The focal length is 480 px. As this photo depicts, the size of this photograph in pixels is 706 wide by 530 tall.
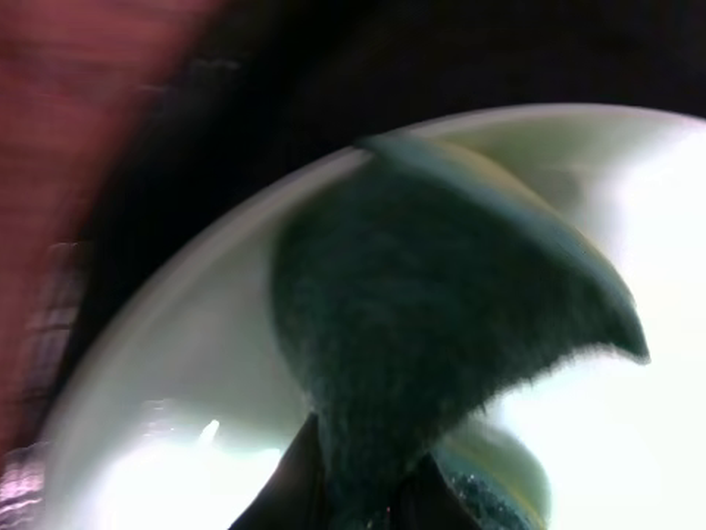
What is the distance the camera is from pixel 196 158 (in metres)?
0.081

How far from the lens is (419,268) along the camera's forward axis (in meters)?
0.079

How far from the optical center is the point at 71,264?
8.3 cm

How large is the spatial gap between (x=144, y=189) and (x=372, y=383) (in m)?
0.051

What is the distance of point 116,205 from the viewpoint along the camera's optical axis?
0.082 meters

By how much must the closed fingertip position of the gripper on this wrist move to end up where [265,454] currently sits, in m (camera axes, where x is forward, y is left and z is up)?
(0.001, 0.017, -0.004)

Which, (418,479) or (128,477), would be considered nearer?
(418,479)

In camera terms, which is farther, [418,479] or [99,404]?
[99,404]

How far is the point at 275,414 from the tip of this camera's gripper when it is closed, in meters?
0.015

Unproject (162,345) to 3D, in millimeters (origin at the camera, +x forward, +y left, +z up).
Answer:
(85, 34, -14)

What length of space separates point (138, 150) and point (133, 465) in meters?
0.059

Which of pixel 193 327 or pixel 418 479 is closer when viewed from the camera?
pixel 418 479

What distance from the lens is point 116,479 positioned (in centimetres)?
9.0

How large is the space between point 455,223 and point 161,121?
0.053 m

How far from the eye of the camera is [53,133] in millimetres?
82

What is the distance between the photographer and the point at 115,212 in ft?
0.268

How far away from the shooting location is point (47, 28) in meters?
0.079

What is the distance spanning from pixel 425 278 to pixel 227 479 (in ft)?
0.188

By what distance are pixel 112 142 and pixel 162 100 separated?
0.011 metres

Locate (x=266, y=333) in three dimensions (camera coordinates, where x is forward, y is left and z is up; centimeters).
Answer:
(8.8, 1.6, -1.3)

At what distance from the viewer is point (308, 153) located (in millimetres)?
81

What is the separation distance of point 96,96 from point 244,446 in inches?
2.76

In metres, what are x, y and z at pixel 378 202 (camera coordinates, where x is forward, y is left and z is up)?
(0.079, -0.004, 0.010)
